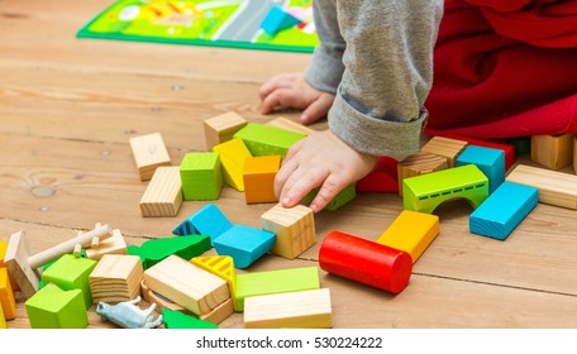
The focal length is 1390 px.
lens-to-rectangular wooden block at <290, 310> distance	85.6 cm
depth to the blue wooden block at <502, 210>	93.7 cm
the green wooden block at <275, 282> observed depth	88.4 cm
